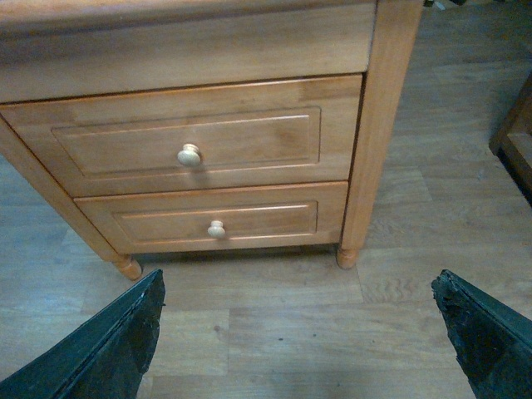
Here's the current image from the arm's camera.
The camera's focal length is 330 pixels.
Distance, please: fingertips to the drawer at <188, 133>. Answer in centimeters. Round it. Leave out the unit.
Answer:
29
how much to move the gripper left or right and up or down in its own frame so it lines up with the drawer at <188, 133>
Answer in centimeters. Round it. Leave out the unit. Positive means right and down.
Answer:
-9, 4
